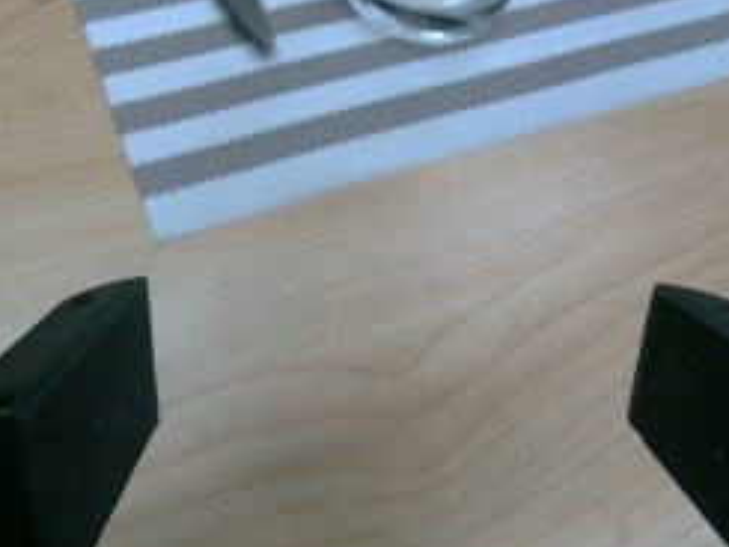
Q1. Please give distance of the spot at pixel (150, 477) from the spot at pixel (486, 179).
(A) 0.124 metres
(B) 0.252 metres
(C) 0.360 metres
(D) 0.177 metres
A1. A

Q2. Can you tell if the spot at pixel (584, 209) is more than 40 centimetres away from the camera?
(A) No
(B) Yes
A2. A

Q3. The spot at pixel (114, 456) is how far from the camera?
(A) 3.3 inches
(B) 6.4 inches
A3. A

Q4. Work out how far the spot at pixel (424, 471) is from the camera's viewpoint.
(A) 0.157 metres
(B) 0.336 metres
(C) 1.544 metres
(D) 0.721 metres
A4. A

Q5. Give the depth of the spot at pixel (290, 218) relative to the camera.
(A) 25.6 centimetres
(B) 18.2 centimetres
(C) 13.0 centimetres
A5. B

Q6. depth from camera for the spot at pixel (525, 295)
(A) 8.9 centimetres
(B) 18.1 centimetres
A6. B

